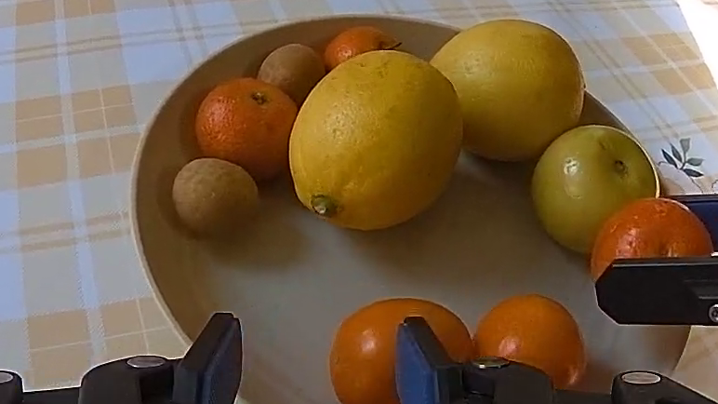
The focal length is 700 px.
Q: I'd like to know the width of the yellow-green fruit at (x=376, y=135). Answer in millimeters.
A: About 53 millimeters.
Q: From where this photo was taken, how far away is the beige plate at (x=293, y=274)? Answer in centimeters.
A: 22.5 centimeters.
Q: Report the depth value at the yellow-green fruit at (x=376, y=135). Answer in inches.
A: Looks like 8.1 inches.
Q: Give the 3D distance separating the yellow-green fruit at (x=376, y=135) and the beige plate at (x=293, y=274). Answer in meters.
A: Best guess: 0.054 meters.
